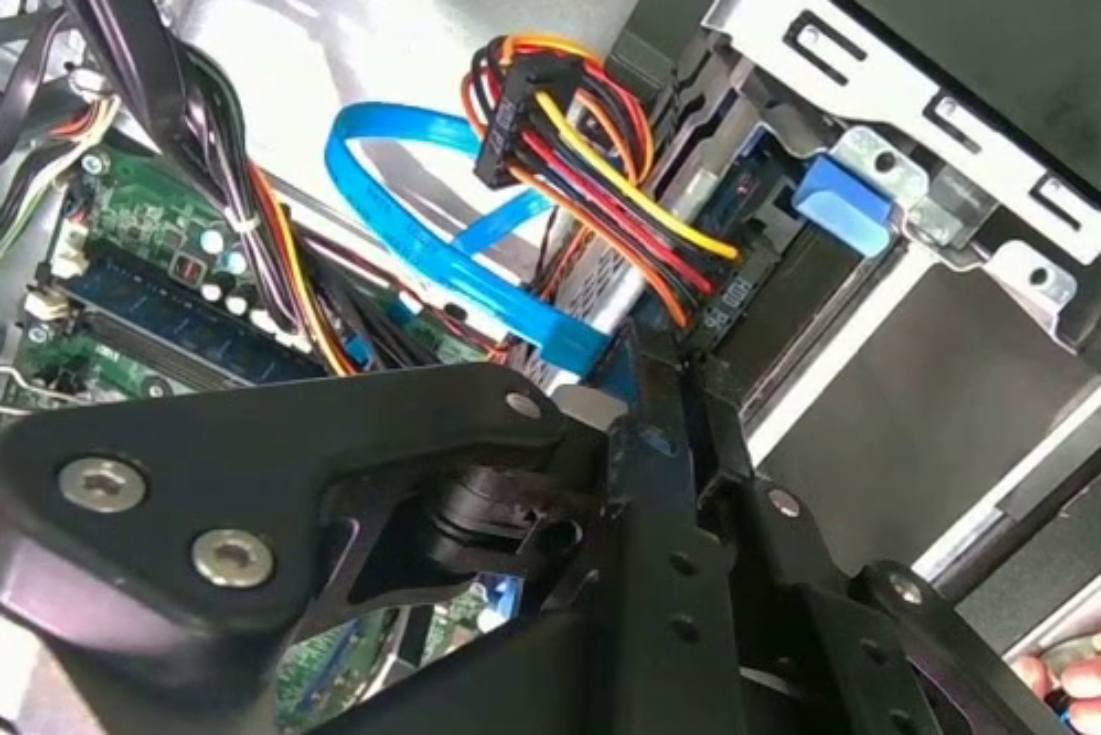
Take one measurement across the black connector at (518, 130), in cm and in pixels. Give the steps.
Physical size ~ 2.5 cm
Opposite edges: (490, 187), (555, 57)
Apparent size = sqrt((555 - 490)**2 + (187 - 57)**2) = 145 px
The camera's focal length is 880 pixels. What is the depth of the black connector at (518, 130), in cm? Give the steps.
Distance from the camera = focal length * physical size / apparent size = 880 * 2.5 / 145 = 15.2 cm
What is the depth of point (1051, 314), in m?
0.16
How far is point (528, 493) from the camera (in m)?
0.11
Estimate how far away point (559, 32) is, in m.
0.28
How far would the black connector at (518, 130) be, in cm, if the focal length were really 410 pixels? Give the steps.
Distance from the camera = focal length * physical size / apparent size = 410 * 2.5 / 145 = 7.1 cm
